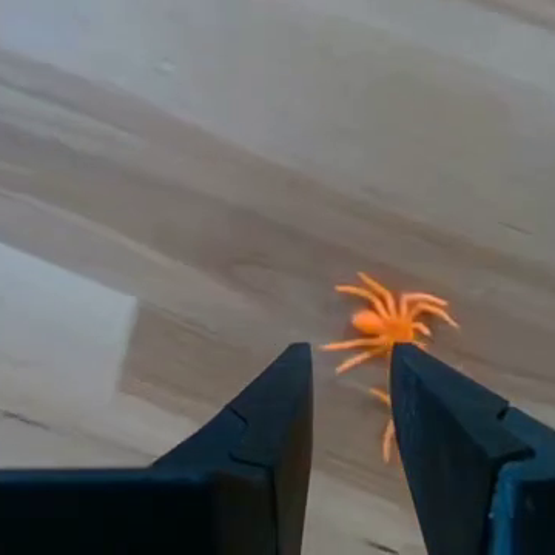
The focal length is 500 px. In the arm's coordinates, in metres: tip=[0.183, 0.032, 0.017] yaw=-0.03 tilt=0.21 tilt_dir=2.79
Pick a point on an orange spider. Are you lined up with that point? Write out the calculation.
Orange spider: at (386, 321)
Where the gripper would land: (373, 309)
Offset right in the image ≈ 0.004 m
Offset up in the image ≈ -0.003 m
Image right, in the arm's axes = (cos(yaw), sin(yaw)) = (cos(-0.03), sin(-0.03)) = (1.000, -0.030)
Image up, in the arm's axes = (-sin(yaw), cos(yaw)) = (0.030, 1.000)
Move = offset right * image right + offset up * image up = 0.004 * (1.000, -0.030) + (-0.003) * (0.030, 1.000) = (0.004, -0.003) m
Goal = tip + move = (0.183, 0.032) + (0.004, -0.003) = (0.187, 0.029) m
Length of the move = sqrt(0.004^2 + (-0.003)^2) = 0.005 m
Lined up (within 0.02 m)? 0.005 < 0.02, so yes
